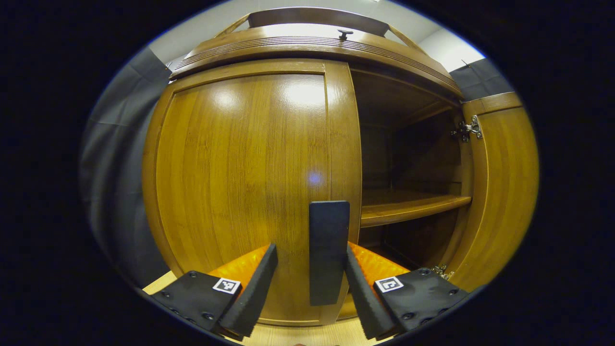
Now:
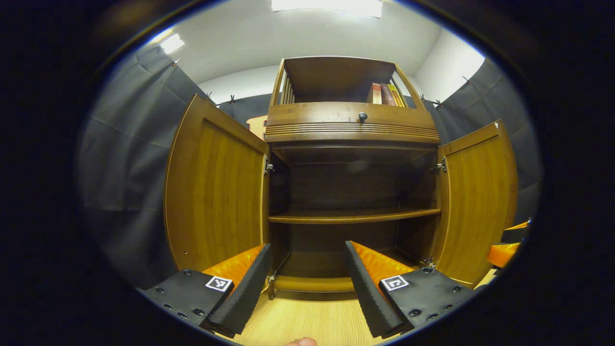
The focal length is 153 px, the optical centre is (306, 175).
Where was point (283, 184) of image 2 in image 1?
hidden
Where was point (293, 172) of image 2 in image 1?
hidden
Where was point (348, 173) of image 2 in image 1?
hidden
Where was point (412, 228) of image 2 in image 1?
[412, 220]
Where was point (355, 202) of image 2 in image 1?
hidden
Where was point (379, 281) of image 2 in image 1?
on the gripper
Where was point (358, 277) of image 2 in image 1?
on the gripper
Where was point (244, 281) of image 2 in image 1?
on the gripper
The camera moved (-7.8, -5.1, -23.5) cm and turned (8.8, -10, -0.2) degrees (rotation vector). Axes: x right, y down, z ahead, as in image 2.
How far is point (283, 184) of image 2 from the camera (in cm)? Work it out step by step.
Match in image 1: hidden, so can't triangulate
Depth by eye ~ 58.9 cm
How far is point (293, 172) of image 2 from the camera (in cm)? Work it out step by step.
Match in image 1: hidden, so can't triangulate
Depth by eye ~ 72.0 cm
